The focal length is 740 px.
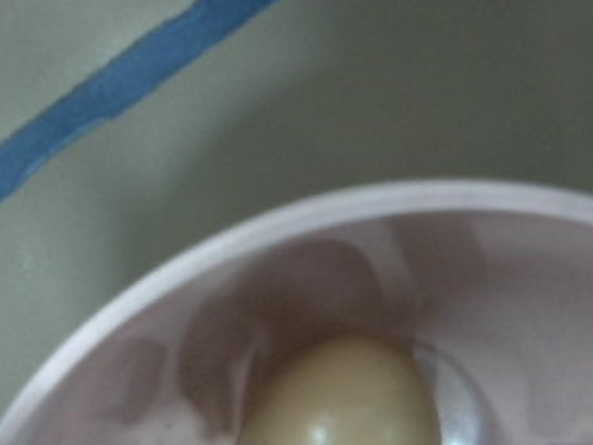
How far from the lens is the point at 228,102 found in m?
0.16

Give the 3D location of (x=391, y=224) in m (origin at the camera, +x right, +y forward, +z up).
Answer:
(0.020, 0.152, 0.000)

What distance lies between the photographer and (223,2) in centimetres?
15.6

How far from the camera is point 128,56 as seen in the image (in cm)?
15.9

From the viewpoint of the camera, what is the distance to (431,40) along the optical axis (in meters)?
0.16

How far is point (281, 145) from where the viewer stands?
0.539ft

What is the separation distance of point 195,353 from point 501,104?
0.09 metres

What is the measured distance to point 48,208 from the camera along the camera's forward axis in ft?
0.55

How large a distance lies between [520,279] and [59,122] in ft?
0.34

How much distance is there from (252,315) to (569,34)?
9.2 centimetres

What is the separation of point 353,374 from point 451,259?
3.2 centimetres

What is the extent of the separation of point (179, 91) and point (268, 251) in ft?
0.13

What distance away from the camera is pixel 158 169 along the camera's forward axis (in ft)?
0.54

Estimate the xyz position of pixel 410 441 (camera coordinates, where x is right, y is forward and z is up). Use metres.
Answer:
(0.023, 0.147, -0.043)

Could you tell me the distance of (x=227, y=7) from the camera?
6.17 inches

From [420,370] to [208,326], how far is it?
4.9 cm

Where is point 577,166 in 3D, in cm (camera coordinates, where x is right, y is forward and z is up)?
(6.3, 16.5, 1.3)

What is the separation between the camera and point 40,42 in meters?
0.16
